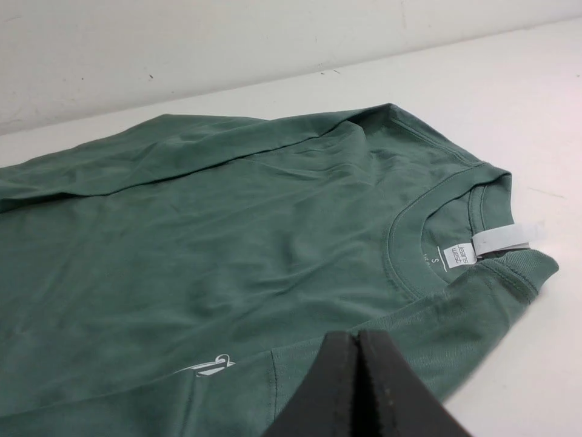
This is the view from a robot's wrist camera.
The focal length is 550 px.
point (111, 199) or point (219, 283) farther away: Point (111, 199)
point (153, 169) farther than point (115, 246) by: 95 mm
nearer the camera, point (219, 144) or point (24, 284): Point (24, 284)
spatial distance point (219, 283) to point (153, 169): 211 mm
